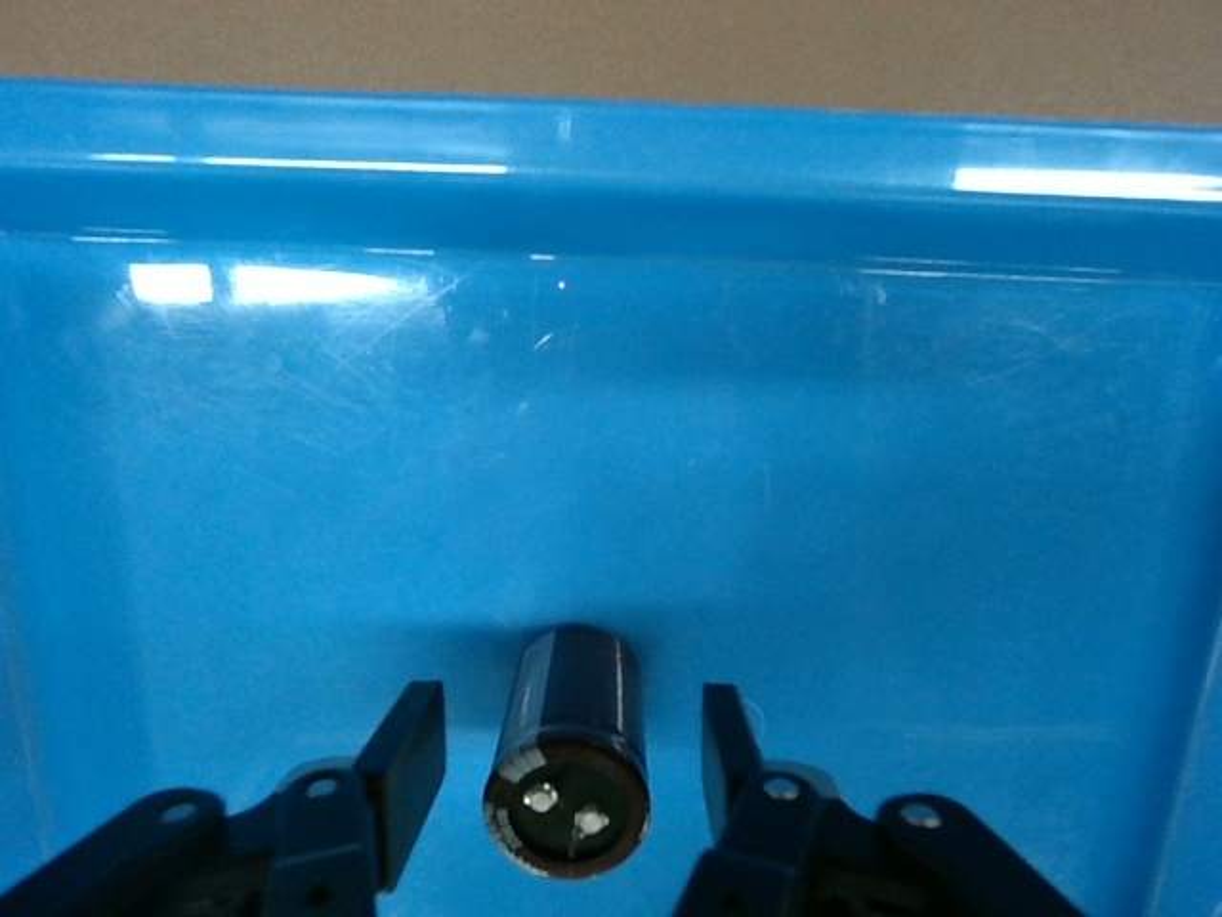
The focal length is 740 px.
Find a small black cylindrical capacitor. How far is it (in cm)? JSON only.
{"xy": [566, 776], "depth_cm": 12.9}
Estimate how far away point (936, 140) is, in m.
0.12
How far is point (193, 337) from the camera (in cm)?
15.5
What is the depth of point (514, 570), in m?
0.17
